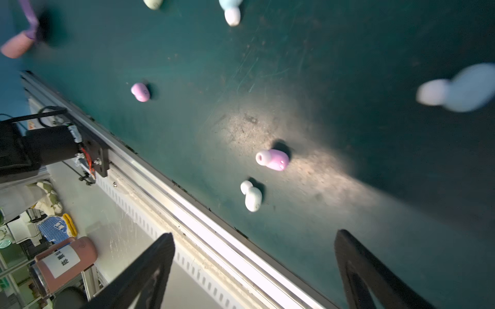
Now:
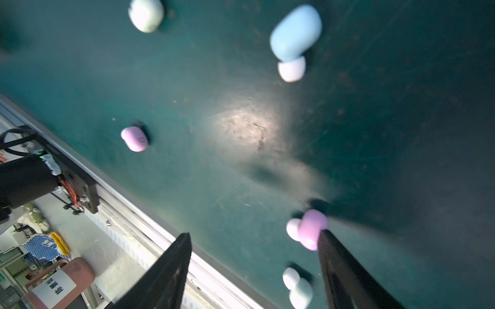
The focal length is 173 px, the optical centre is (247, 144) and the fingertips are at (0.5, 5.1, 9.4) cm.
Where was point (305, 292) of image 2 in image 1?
[255, 193]
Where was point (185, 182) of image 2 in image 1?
[176, 125]
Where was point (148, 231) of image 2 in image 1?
[147, 185]
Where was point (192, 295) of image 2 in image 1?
[179, 243]
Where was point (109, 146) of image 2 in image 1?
[121, 109]
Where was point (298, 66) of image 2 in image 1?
[235, 13]
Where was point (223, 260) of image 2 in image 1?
[203, 195]
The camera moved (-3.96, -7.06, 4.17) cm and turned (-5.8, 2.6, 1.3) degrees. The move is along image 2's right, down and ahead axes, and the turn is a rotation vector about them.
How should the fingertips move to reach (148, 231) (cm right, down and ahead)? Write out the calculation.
Match in image 1: (147, 185)
Lens distortion: small
Without the rotation = (147, 185) rotated by (5.8, -2.6, -1.3) degrees = (139, 170)
Shift in y = 170 - 231 = -61 px
Pixels from centre = 170 - 144 = 26 px
Depth = (focal length · move down - pixels from centre · move ahead) / shift = (173 · (-7.06) - 26 · 4.17) / (-61) = (-1221.38 - 108.42) / (-61) = -1329.8 / (-61) = 21.8 cm
Right of the camera ≈ -12.5 cm
Down from the camera ≈ 10.2 cm
Offset = (right, down, depth) - fingertips = (-12.5, 10.2, 21.8) - (0.5, 5.1, 9.4) = (-13.0, 5.1, 12.4) cm
Between the fingers? no
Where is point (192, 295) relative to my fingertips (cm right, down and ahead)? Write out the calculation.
Match in image 1: (179, 243)
Lens distortion: small
Without the rotation = (179, 243) rotated by (5.8, -2.6, -1.3) degrees = (176, 224)
Shift in y = 224 - 295 = -71 px
Pixels from centre = 224 - 144 = 80 px
Depth = (focal length · move down - pixels from centre · move ahead) / shift = (173 · (-7.06) - 80 · 4.17) / (-71) = (-1221.38 - 333.6) / (-71) = -1554.98 / (-71) = 21.9 cm
Right of the camera ≈ -7.0 cm
Down from the camera ≈ 17.9 cm
Offset = (right, down, depth) - fingertips = (-7.0, 17.9, 21.9) - (0.5, 5.1, 9.4) = (-7.5, 12.8, 12.5) cm
Between the fingers? no
